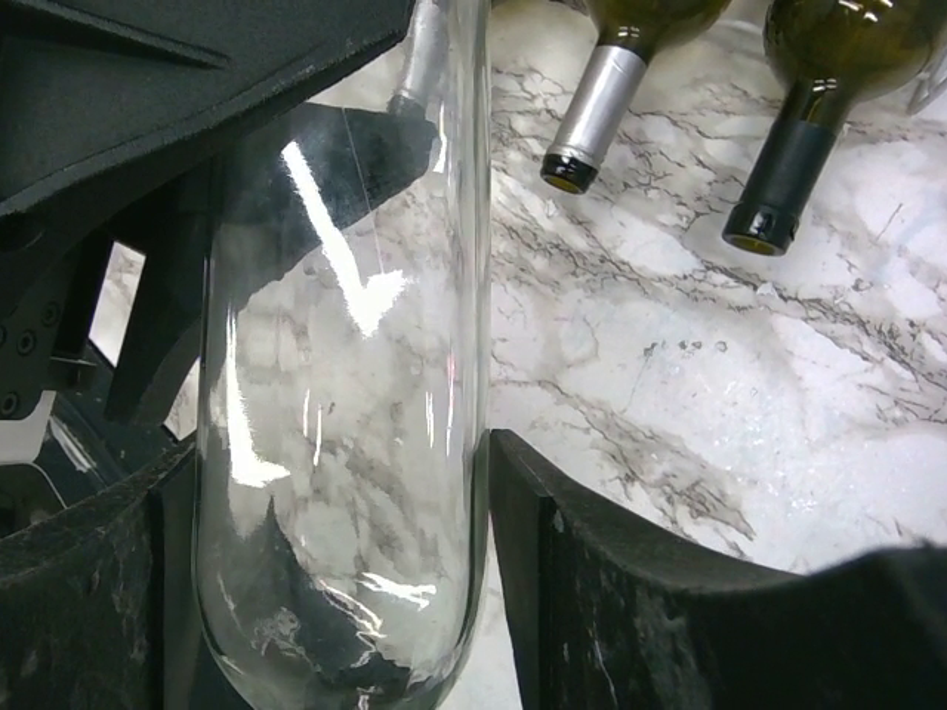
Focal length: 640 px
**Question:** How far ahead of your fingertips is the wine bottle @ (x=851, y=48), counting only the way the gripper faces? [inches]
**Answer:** 7.9

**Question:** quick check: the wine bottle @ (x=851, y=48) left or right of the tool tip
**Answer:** right

